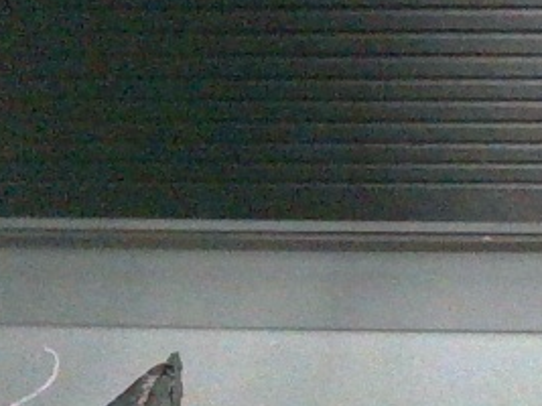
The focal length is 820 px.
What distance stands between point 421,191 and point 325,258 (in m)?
0.158

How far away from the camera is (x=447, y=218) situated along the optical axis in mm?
828

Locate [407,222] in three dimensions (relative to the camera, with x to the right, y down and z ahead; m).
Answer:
(0.141, 0.020, 0.841)

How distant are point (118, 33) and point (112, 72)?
4.2 cm

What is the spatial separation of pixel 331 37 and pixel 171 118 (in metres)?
0.179

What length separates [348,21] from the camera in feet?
2.418

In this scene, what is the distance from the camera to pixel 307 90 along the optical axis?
2.607 feet

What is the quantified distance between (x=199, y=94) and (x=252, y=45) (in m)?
0.089

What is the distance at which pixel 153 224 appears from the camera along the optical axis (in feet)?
3.022

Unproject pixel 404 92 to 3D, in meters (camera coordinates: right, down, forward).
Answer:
(0.128, -0.106, 0.774)

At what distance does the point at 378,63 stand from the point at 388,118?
6.3 centimetres

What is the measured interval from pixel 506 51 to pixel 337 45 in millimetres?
155

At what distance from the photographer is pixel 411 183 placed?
2.689 feet

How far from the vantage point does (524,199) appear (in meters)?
0.800

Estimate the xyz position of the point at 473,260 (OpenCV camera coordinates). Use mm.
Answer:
(225, 65, 889)

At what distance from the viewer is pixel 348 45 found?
29.27 inches

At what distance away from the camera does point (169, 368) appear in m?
0.114

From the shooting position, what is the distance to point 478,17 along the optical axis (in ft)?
2.360
